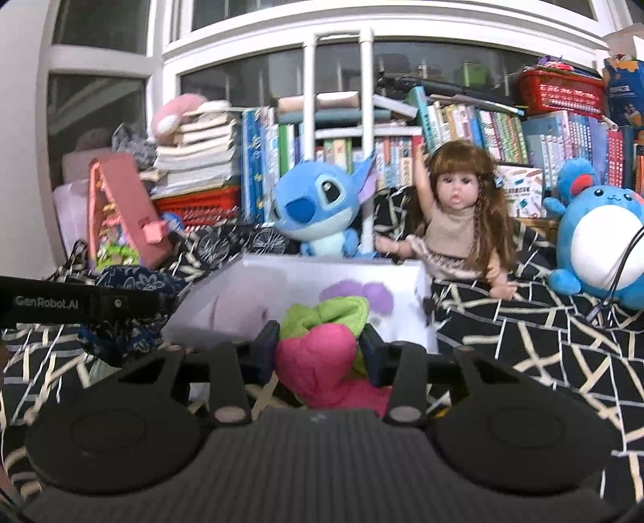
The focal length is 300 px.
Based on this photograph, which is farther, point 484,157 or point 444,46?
point 444,46

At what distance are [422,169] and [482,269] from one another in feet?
0.585

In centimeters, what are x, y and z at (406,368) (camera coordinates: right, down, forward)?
(2.4, 3.1, 7.6)

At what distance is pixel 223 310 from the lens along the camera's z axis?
31.2cm

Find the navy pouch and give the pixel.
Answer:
(133, 281)

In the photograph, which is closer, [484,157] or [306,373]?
[306,373]

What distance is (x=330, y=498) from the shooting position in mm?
35

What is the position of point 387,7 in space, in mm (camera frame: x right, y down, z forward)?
(166, -606, 526)

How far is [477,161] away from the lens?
0.375 metres

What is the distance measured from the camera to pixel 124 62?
1.904ft

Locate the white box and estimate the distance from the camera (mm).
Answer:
[402,274], 436 mm

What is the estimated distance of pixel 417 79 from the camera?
50.4 centimetres

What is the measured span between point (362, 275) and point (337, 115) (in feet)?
0.987

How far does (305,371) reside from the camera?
112 millimetres

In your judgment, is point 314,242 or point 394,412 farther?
point 314,242

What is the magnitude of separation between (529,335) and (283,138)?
0.525 m

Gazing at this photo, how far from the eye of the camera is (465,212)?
41.2cm

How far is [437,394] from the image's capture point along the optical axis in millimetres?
227

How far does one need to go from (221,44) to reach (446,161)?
721 millimetres
